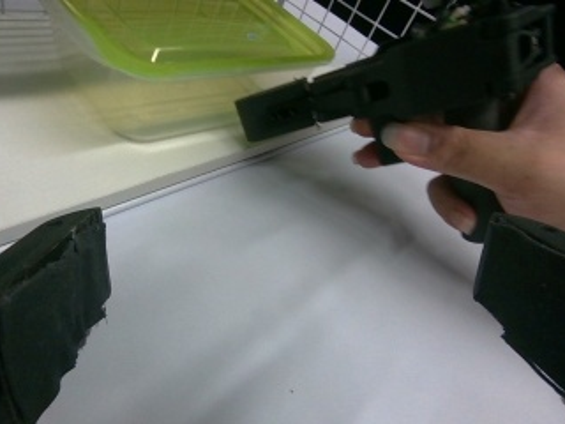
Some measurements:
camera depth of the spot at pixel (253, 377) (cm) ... 15
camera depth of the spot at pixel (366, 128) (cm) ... 20
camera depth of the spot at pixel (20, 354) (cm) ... 6
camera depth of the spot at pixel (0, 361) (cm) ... 5
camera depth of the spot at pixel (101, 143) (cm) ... 18
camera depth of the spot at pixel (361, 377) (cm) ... 17
